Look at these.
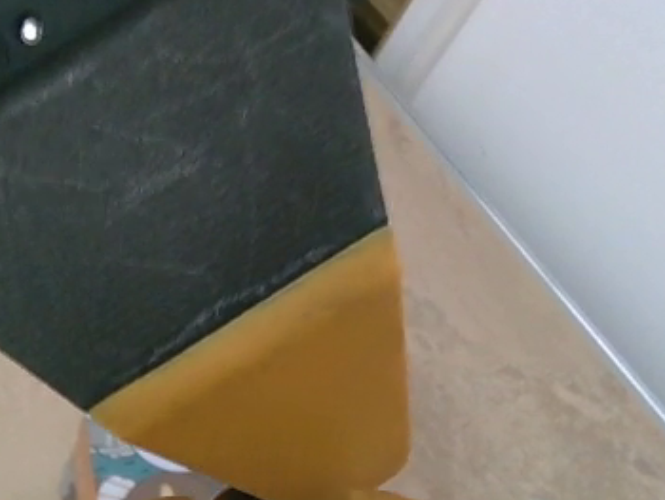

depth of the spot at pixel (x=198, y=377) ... 7.4 centimetres
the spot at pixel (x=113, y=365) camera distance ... 7.3 centimetres
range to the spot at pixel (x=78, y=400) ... 7.3 centimetres
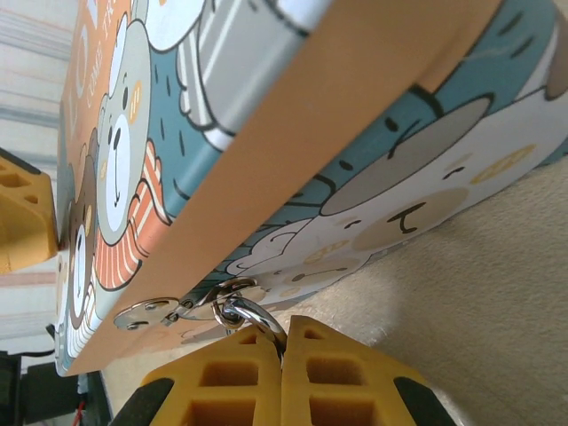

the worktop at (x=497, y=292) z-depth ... 7.8 centimetres
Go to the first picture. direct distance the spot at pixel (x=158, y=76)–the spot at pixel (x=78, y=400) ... 3.3 centimetres
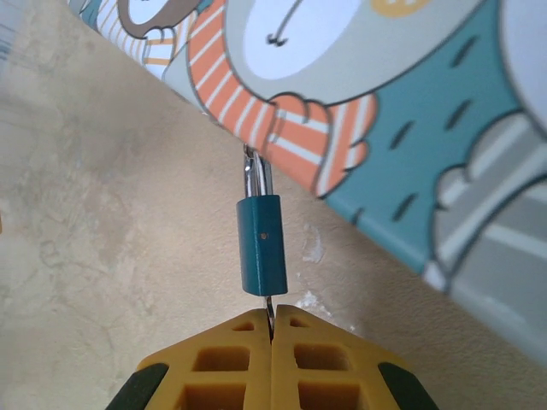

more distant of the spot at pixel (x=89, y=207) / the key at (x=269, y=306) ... The spot at pixel (x=89, y=207)
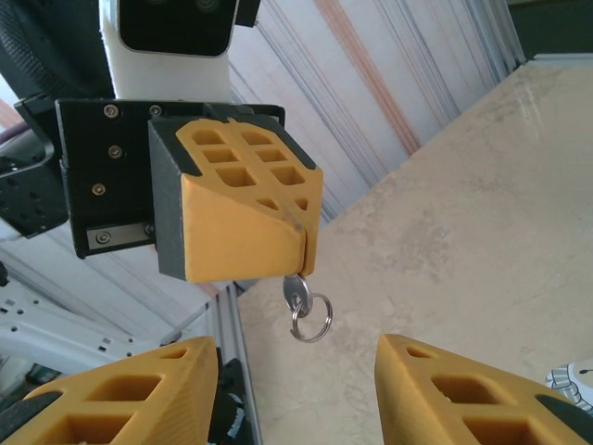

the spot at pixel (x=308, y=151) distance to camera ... 71.6 centimetres
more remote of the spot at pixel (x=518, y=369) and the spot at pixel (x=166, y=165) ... The spot at pixel (x=518, y=369)
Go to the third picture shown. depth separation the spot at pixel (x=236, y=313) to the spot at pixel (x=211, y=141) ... 2.7 centimetres
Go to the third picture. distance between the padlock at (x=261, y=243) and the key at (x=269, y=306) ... 2.0 centimetres
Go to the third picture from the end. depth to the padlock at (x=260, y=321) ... 8.2 centimetres
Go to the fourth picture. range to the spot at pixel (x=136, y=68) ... 14.1 centimetres
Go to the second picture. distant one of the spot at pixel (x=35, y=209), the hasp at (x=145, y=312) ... The spot at pixel (x=35, y=209)
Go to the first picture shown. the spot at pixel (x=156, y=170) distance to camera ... 7.2 centimetres
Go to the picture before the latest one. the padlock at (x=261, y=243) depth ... 8.0 centimetres
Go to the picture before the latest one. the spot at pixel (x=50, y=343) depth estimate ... 24.1 centimetres
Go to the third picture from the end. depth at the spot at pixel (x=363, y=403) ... 6.0 centimetres
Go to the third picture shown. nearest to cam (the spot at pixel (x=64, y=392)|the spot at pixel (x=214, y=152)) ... The spot at pixel (x=214, y=152)
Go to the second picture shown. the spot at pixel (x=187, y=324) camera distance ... 10.8 centimetres
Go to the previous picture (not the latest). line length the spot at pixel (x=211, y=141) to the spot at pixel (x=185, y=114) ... 3.0 centimetres
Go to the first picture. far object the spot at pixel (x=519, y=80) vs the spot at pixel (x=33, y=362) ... The spot at pixel (x=519, y=80)
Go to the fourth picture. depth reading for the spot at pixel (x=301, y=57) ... 64.4 centimetres
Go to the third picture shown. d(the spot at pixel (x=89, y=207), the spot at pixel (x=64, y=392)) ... 12.2 centimetres
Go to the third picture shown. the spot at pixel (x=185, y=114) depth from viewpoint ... 18.5 centimetres
